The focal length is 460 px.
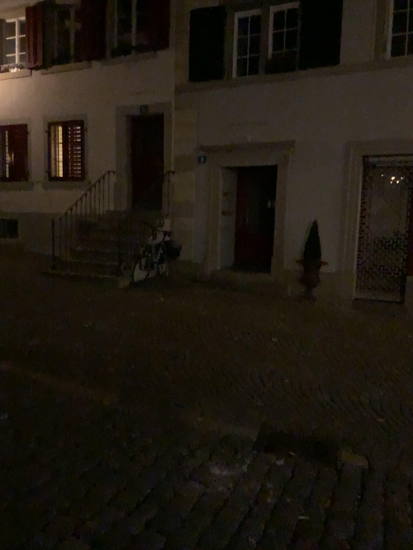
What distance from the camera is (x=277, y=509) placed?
239 centimetres

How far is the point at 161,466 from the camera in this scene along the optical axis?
2.69m

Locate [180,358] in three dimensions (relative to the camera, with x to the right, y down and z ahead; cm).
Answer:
(-26, 94, 478)

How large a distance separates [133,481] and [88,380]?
1607 millimetres

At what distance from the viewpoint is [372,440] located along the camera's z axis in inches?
132

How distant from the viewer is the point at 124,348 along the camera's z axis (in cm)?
496

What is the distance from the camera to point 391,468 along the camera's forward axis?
298 cm

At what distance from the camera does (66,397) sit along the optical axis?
3553 millimetres

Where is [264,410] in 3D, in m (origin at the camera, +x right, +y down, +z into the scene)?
(0.48, 1.14, 3.70)

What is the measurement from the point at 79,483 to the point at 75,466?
173 millimetres

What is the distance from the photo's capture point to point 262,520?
89.5 inches

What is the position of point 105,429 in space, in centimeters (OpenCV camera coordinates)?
(-67, 108, 307)

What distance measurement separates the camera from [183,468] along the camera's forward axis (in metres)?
2.69

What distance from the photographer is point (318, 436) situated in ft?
11.0

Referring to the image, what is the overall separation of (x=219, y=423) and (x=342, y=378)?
1.77m
